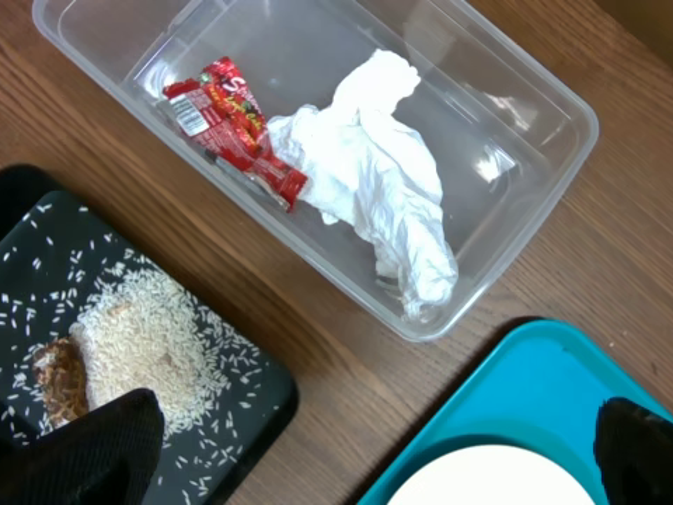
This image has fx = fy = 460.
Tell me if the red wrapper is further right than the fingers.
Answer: no
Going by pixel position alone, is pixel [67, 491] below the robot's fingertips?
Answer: yes
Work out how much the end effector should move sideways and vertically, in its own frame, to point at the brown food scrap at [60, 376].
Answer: 23.0 centimetres left / 14.9 centimetres down
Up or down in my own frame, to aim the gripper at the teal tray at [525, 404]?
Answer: down
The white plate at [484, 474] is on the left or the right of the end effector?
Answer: right
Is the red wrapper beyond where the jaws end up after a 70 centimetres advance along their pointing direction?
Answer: no
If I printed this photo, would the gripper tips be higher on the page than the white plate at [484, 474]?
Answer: yes
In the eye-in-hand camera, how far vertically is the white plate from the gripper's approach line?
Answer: 24.2 centimetres down
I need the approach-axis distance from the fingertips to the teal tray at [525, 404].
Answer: 20.8 centimetres
